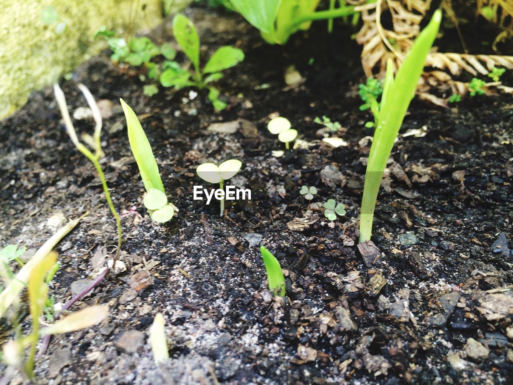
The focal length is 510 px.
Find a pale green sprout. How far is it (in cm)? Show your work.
Location: (91, 143)
Edge pixels: (56, 83), (115, 265)
Size in pixels = √((115 - 56)² + (265 - 83)²) = 191 px
Actual size ≈ 6.9 cm
Depth = focal length · actual size / size in pixels = 510 · 6.9 / 191 = 18.4 cm
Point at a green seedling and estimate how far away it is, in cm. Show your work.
Location: (392, 118)
Edge pixels: (359, 240), (437, 9)
Size in pixels = √((437 - 359)² + (240 - 9)²) = 244 px
Actual size ≈ 9.4 cm
Depth = focal length · actual size / size in pixels = 510 · 9.4 / 244 = 19.6 cm
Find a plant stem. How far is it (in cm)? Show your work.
Location: (111, 205)
Edge pixels: (95, 157), (115, 270)
Size in pixels = √((115 - 95)² + (270 - 157)²) = 115 px
Actual size ≈ 4.5 cm
Depth = focal length · actual size / size in pixels = 510 · 4.5 / 115 = 20.0 cm
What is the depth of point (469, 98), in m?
0.315
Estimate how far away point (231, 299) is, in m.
0.227
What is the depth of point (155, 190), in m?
0.243
